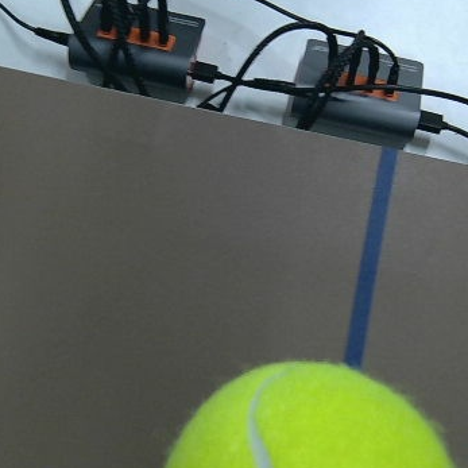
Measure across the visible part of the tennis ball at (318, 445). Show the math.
Real size ≈ 6.3 cm
Opposite edges: (176, 445), (443, 445)
Apparent size = 443 - 176 = 267 px
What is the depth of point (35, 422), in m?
0.334
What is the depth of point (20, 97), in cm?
38.1
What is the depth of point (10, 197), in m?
0.365
